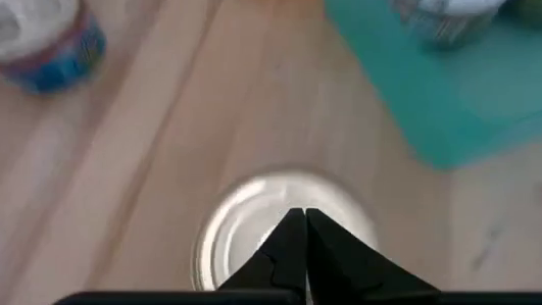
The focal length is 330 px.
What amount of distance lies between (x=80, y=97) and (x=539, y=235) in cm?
28.8

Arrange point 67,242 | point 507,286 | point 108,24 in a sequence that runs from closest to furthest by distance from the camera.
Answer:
point 507,286 → point 67,242 → point 108,24

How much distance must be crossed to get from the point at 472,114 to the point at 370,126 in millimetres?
64

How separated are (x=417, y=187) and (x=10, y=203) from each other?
0.780ft

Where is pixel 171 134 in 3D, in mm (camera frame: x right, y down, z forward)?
(-62, -11, 209)

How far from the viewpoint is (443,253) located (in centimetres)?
17.0

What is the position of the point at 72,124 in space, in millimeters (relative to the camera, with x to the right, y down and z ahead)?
(-129, -18, 215)

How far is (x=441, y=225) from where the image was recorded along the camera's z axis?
17.7 centimetres

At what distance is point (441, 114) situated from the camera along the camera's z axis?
19.4cm

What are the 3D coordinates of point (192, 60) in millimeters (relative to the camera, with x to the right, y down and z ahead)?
(-55, -64, 234)

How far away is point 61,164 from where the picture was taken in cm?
20.3

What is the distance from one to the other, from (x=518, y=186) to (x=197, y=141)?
188 millimetres

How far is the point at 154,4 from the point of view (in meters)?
0.26

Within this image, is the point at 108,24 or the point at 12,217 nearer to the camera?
the point at 12,217

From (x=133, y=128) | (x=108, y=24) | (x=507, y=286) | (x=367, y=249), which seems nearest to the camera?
(x=367, y=249)

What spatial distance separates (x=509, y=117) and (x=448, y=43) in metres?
0.06

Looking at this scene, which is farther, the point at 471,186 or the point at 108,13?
the point at 108,13

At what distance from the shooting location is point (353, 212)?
0.595 ft

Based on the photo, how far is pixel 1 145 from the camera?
0.692 feet

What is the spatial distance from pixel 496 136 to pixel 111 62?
0.841 ft

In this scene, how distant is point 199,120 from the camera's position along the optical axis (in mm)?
212

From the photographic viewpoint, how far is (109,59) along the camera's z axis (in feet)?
0.78

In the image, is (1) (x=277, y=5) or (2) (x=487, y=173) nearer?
(2) (x=487, y=173)
